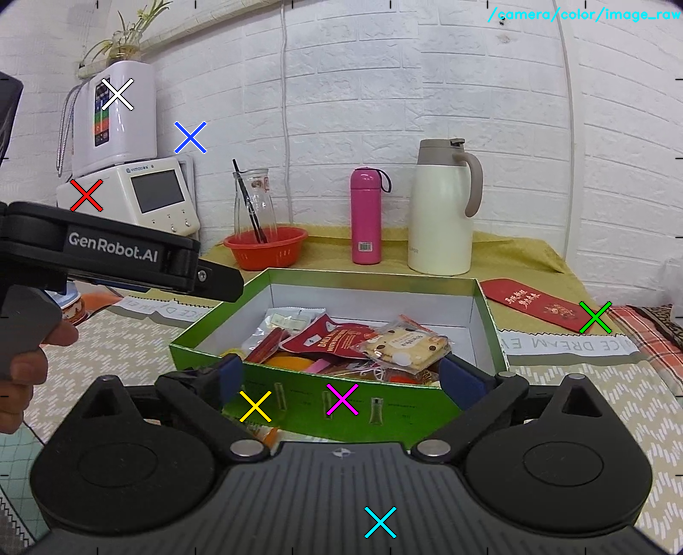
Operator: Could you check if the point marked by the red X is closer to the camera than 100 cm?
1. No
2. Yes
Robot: 2
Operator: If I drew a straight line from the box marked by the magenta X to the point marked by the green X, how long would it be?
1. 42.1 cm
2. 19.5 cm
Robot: 1
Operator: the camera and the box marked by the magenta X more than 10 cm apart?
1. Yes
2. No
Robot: 1
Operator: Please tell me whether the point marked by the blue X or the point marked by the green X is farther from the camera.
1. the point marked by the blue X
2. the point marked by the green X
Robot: 1
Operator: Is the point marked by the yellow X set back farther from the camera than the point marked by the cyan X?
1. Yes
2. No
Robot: 1
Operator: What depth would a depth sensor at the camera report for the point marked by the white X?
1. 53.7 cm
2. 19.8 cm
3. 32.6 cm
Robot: 1
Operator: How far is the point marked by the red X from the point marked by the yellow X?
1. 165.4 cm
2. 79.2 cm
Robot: 2
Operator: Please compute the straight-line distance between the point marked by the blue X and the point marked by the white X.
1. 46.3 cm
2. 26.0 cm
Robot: 2
